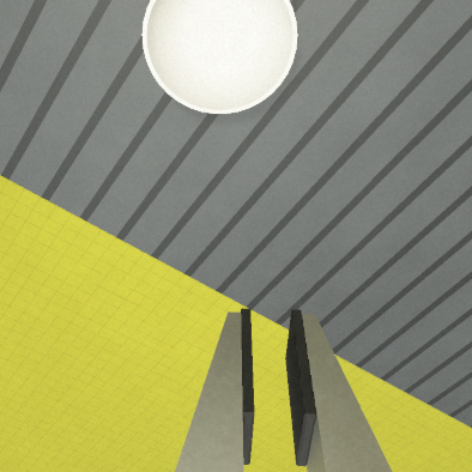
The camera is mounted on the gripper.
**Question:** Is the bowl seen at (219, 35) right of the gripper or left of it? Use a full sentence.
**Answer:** To grasp the bowl seen at (219, 35), the jaws have to slide left.

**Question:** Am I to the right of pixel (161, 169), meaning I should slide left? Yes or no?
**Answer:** Yes

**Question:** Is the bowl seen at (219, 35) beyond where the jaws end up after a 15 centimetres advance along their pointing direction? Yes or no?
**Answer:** Yes

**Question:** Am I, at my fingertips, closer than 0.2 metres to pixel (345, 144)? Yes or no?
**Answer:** No

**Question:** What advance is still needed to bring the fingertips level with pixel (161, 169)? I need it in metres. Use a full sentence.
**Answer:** In the gripper's forward direction, the gap from the tips to pixel (161, 169) measures 0.309 metres.

